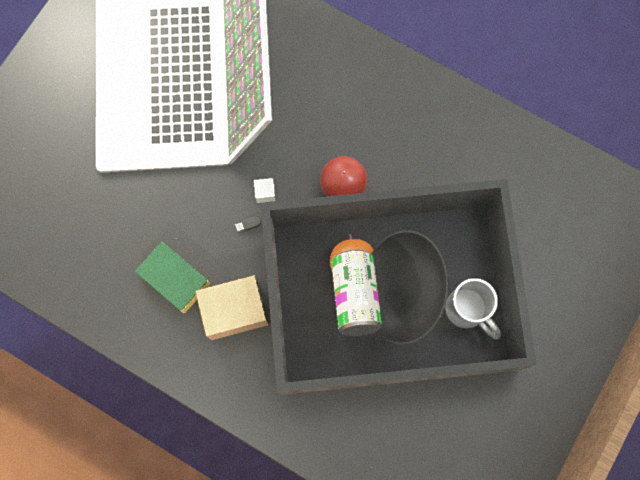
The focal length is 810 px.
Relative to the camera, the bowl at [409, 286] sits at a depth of four feet.
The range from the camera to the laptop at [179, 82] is five feet.
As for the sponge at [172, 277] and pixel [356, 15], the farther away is pixel [356, 15].
